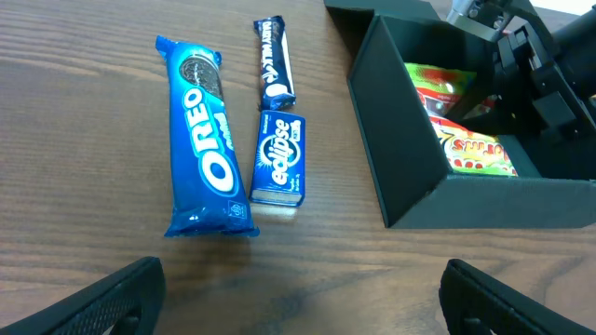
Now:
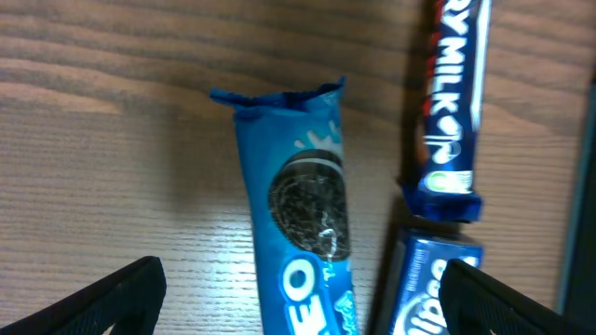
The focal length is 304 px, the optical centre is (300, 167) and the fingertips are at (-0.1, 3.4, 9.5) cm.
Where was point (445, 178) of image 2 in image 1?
[274, 87]
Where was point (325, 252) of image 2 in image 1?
[207, 89]
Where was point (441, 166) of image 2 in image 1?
[271, 83]
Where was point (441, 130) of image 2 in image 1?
[267, 70]
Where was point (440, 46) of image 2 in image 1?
[262, 48]
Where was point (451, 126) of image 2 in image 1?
[271, 69]
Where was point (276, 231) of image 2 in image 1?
[182, 79]
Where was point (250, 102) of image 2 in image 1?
[175, 43]
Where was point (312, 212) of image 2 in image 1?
[201, 73]
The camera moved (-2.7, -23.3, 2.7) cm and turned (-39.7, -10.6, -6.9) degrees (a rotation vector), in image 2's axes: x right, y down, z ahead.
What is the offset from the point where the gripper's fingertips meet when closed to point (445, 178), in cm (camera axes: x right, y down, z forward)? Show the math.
Same point in image 1: (274, 87)
Lens distortion: small
Without the rotation = (274, 87) rotated by (39.7, 10.6, 6.9) degrees = (371, -261)
Disparity in y = -261 - 178 = -439 px
Pixels from centre = -261 - 167 = -428 px
Depth = (focal length * move down - pixels from centre * move ahead) / disparity = (304 * (-23.3) - (-428) * 2.7) / (-439) = (-7083.2 - (-1155.6)) / (-439) = -5927.6 / (-439) = 13.5 cm
Right of the camera = (x - centre x) * depth / focal length = (445 - 300) * 13.5 / 304 = 6.4 cm
Down from the camera = (y - centre y) * depth / focal length = (178 - 167) * 13.5 / 304 = 0.5 cm
From the fingertips = (right, down, depth) - fingertips = (6.4, 0.5, 13.5) - (-0.1, 3.4, 9.5) = (6.5, -2.9, 4.0) cm
Between the fingers? no
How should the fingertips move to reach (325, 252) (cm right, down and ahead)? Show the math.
Same point in image 1: (207, 89)
Lens distortion: small
Without the rotation = (207, 89) rotated by (39.7, 10.6, 6.9) degrees = (263, -255)
Disparity in y = -255 - 252 = -507 px
Pixels from centre = -255 - 167 = -422 px
Depth = (focal length * move down - pixels from centre * move ahead) / disparity = (304 * (-23.3) - (-422) * 2.7) / (-507) = (-7083.2 - (-1139.4)) / (-507) = -5943.8 / (-507) = 11.7 cm
Right of the camera = (x - centre x) * depth / focal length = (325 - 300) * 11.7 / 304 = 1.0 cm
Down from the camera = (y - centre y) * depth / focal length = (252 - 167) * 11.7 / 304 = 3.3 cm
From the fingertips = (right, down, depth) - fingertips = (1.0, 3.3, 11.7) - (-0.1, 3.4, 9.5) = (1.1, -0.1, 2.2) cm
Between the fingers? no
